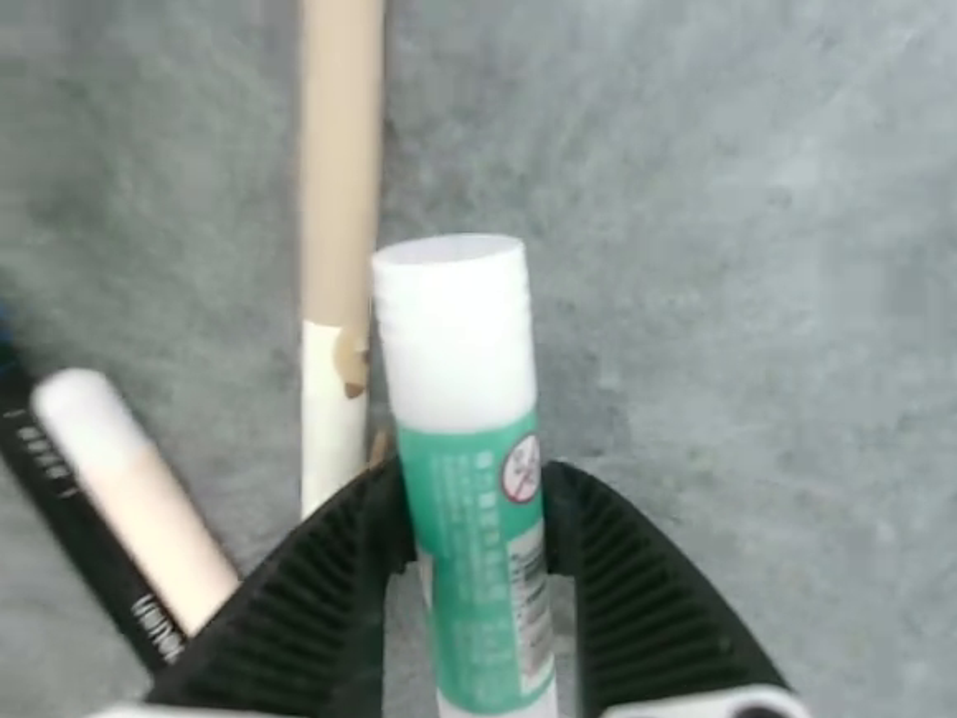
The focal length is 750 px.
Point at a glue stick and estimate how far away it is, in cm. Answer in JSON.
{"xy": [452, 306], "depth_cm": 10.4}
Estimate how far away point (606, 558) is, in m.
0.105
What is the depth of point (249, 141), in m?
0.111
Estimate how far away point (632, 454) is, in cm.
13.3
